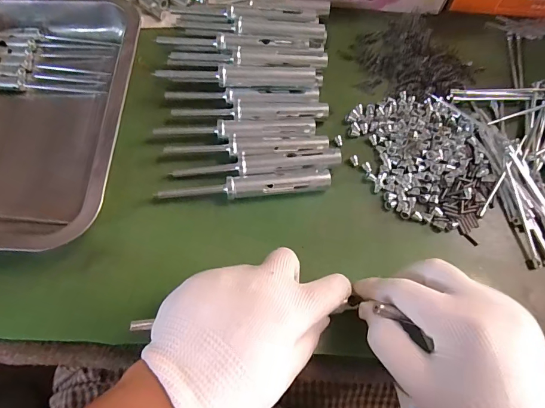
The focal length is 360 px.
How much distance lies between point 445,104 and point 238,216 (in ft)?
0.747

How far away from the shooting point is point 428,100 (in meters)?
0.349

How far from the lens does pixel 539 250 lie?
299 millimetres

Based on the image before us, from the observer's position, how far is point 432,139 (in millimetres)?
332

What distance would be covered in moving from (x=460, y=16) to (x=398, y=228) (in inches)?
10.52

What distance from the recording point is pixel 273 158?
30.8cm

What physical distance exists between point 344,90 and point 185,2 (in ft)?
0.643

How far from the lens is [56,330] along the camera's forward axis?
0.259m

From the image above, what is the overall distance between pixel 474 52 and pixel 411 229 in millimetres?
214

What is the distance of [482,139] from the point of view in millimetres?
334

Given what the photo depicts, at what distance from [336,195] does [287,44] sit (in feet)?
0.497

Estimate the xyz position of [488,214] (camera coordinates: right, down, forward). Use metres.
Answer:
(0.184, 0.009, 0.311)

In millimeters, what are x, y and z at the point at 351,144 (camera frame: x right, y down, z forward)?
(72, -55, 332)

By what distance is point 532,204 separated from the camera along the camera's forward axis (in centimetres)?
30.9

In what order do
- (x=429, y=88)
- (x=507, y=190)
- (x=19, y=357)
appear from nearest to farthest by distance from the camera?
(x=19, y=357) < (x=507, y=190) < (x=429, y=88)

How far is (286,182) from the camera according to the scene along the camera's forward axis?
11.91 inches

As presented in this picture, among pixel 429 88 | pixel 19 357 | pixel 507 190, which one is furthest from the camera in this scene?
pixel 429 88

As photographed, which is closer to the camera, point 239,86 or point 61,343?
point 61,343

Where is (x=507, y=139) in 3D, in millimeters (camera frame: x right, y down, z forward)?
(214, -58, 332)

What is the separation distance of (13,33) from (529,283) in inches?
20.73

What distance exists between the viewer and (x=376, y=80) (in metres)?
0.358

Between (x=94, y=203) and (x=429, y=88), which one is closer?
(x=94, y=203)

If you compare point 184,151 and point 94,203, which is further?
point 184,151
